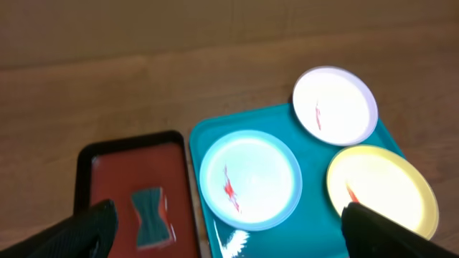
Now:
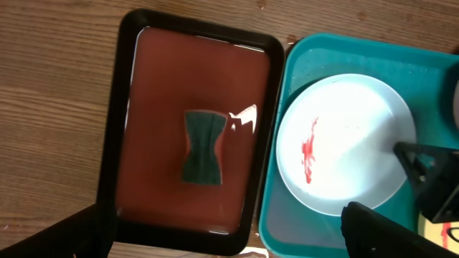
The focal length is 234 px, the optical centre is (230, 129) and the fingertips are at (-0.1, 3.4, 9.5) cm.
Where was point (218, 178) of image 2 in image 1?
[167, 233]
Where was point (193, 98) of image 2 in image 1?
[135, 186]
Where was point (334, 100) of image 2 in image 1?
[231, 152]
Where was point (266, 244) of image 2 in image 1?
out of view
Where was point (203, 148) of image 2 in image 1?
[149, 215]
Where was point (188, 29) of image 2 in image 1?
[123, 147]
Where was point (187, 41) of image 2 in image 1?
[124, 155]
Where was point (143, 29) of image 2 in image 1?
[94, 156]
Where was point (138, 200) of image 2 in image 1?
out of view
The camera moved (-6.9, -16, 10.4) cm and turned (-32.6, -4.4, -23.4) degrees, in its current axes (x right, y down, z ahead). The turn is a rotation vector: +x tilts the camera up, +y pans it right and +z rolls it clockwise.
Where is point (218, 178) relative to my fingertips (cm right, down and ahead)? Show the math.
In image 1: (167, 233)
Lens distortion: small
Without the rotation = (167, 233) rotated by (32.6, 4.4, 23.4) degrees = (181, 69)
Shift in y = 69 - 178 = -109 px
Pixels from centre = 69 - 129 = -60 px
Depth = (focal length × move down - pixels from centre × move ahead) / shift = (234 × (-16) - (-60) × 10.4) / (-109) = (-3744 - (-624)) / (-109) = -3120 / (-109) = 28.6 cm
Right of the camera = (x - centre x) × depth / focal length = (218 - 230) × 28.6 / 234 = -1.5 cm
Down from the camera = (y - centre y) × depth / focal length = (178 - 129) × 28.6 / 234 = 6.0 cm
Offset = (right, down, depth) - fingertips = (-1.5, 6.0, 28.6) - (-0.1, 3.4, 9.5) = (-1.4, 2.6, 19.1) cm
Is that point where the fingertips would close? no
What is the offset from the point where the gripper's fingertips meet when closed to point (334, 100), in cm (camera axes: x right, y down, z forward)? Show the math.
In image 1: (231, 152)
Lens distortion: small
Without the rotation = (231, 152) rotated by (32.6, 4.4, 23.4) degrees = (270, 16)
Shift in y = 16 - 100 = -84 px
Pixels from centre = 16 - 129 = -113 px
Depth = (focal length × move down - pixels from centre × move ahead) / shift = (234 × (-16) - (-113) × 10.4) / (-84) = (-3744 - (-1175.2)) / (-84) = -2568.8 / (-84) = 30.6 cm
Right of the camera = (x - centre x) × depth / focal length = (334 - 230) × 30.6 / 234 = 13.6 cm
Down from the camera = (y - centre y) × depth / focal length = (100 - 129) × 30.6 / 234 = -3.8 cm
Offset = (right, down, depth) - fingertips = (13.6, -3.8, 30.6) - (-0.1, 3.4, 9.5) = (13.7, -7.2, 21.1) cm
Is that point where the fingertips would close? no
